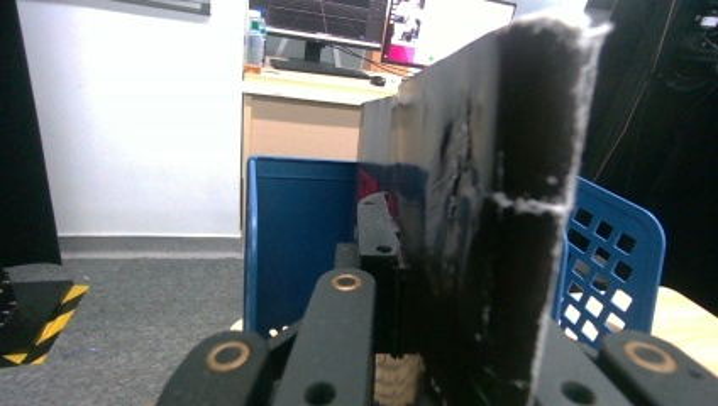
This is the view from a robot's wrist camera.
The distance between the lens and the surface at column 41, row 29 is 108.6 centimeters.
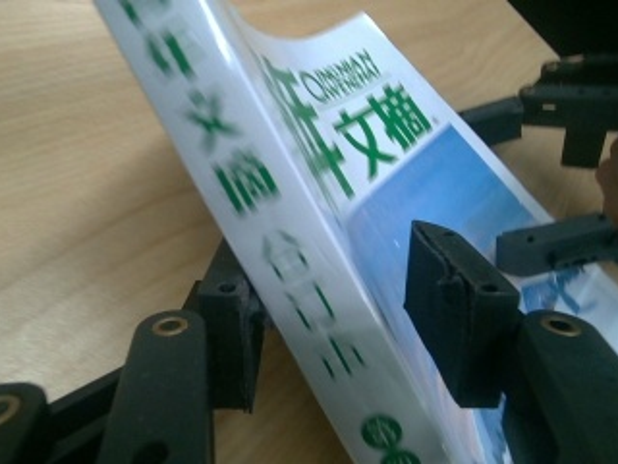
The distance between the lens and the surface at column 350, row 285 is 7.3 centimeters.
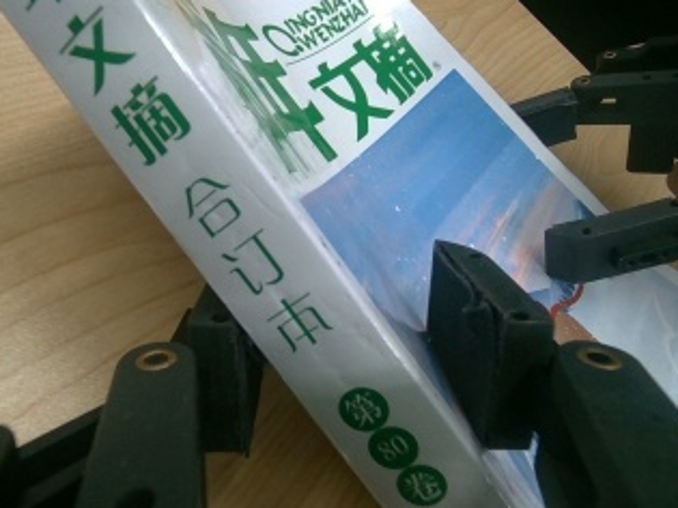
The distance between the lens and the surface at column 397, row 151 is 16.1 centimeters.
